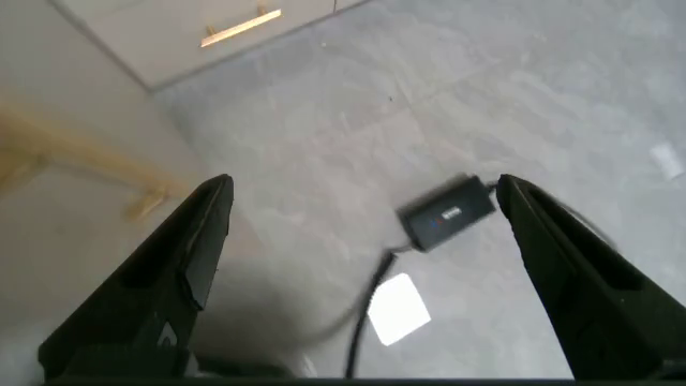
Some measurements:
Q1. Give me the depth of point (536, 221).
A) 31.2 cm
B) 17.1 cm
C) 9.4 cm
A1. C)

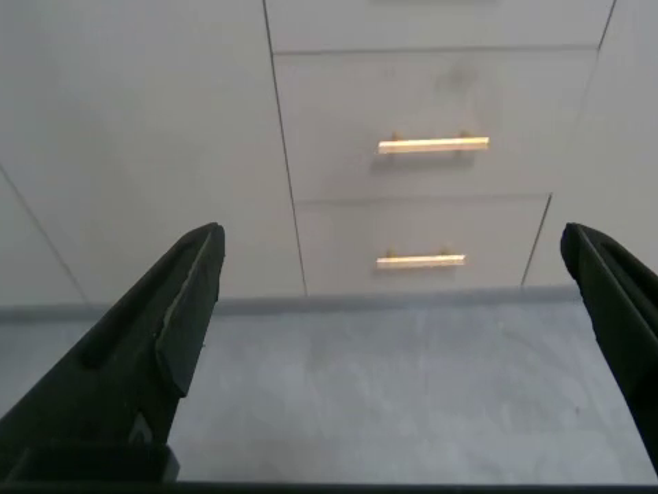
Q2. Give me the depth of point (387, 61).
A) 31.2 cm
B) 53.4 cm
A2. B)

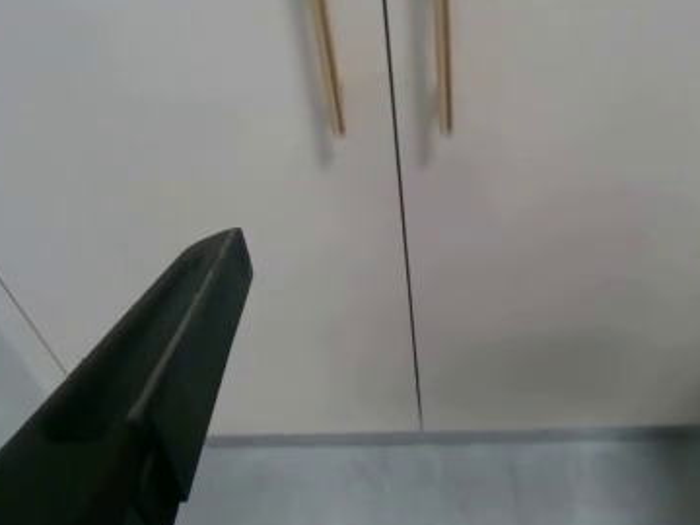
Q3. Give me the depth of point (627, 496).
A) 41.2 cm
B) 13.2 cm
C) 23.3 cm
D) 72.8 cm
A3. D)

